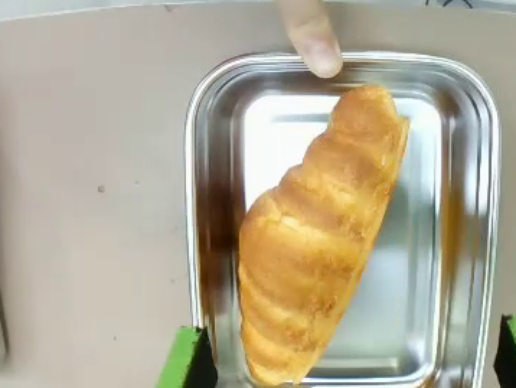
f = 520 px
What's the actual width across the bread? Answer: 0.049 meters.
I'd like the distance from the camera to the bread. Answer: 0.193 meters.
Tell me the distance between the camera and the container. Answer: 0.229 meters.
